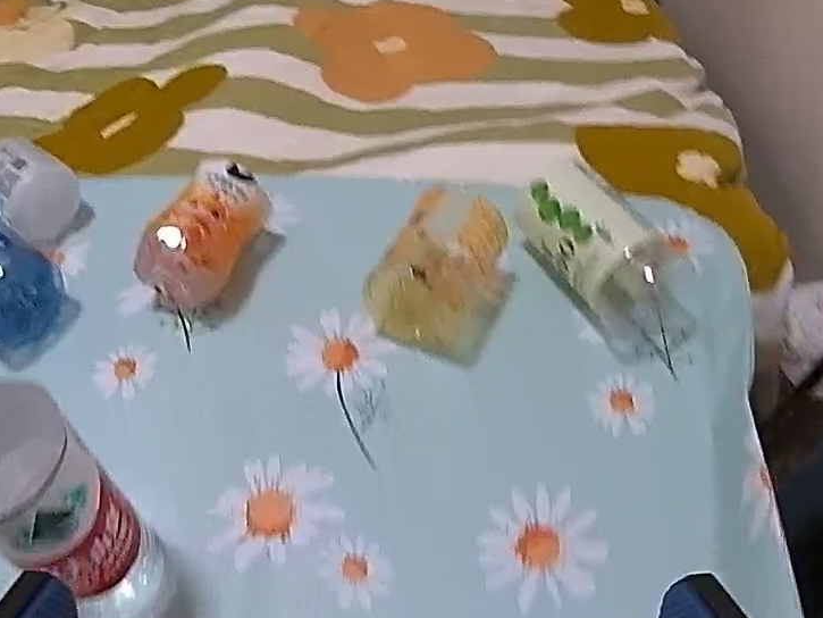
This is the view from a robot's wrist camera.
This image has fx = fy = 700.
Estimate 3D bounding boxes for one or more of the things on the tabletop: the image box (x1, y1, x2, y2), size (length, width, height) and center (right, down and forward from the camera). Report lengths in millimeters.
- clear plastic bottle: [515, 165, 682, 361]; [114, 56, 62]; [111, -25, 406] mm
- clear plastic bottle: [134, 160, 271, 311]; [85, 51, 60]; [-124, -41, 418] mm

